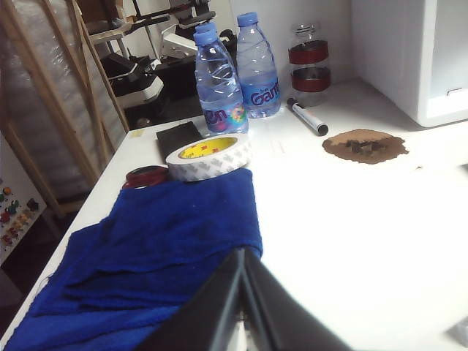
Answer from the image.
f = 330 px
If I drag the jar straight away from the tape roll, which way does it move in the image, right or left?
right
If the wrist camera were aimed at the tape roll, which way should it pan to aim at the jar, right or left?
right
